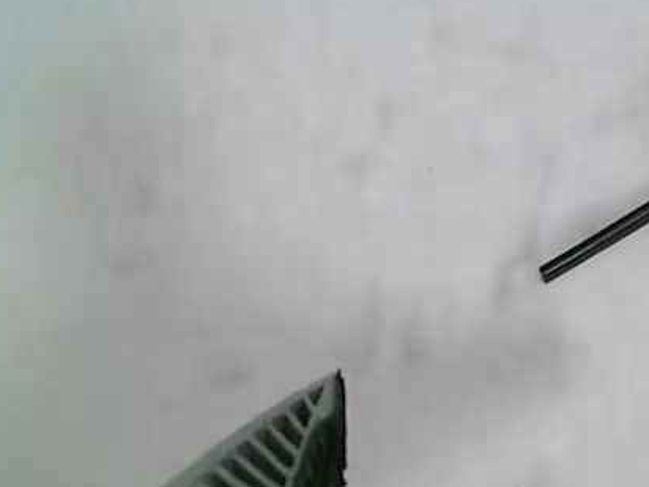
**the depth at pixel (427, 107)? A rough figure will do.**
151 mm.

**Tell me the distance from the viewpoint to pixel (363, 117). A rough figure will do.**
154 mm.

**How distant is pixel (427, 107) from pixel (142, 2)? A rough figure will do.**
71 mm.

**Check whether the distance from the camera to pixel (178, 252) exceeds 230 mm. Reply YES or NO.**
NO.

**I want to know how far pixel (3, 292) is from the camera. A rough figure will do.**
169 mm.

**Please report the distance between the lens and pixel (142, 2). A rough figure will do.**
169 mm.

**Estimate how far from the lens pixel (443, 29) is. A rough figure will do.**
152 mm.

